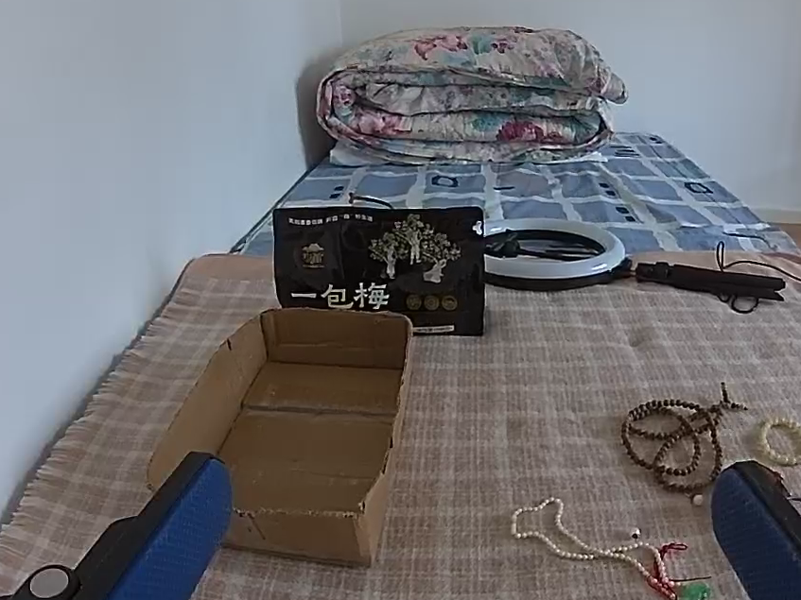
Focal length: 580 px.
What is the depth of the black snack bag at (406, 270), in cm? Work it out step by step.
Actual size ~ 23.3 cm
Endpoints: (275, 269), (483, 271)
Size in pixels = sqrt((483 - 275)**2 + (271 - 269)**2) = 208 px
Distance = focal length * actual size / size in pixels = 580 * 23.3 / 208 = 65.0 cm
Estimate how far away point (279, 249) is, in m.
0.63
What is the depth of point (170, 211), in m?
0.74
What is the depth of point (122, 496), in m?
0.41
